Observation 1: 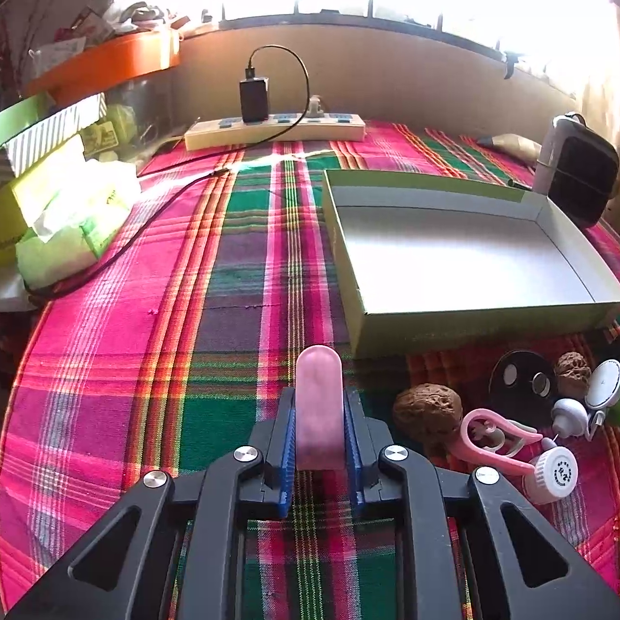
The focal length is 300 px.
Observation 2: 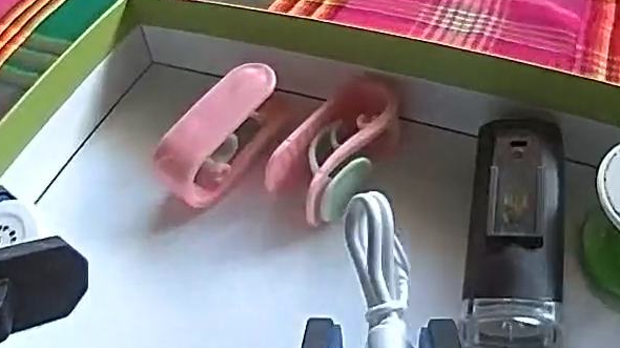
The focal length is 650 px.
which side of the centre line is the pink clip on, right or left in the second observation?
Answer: Left
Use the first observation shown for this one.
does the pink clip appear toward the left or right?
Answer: Right
